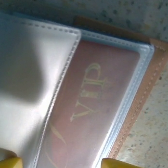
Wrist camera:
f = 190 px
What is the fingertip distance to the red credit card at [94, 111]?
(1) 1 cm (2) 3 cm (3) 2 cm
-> (2) 3 cm
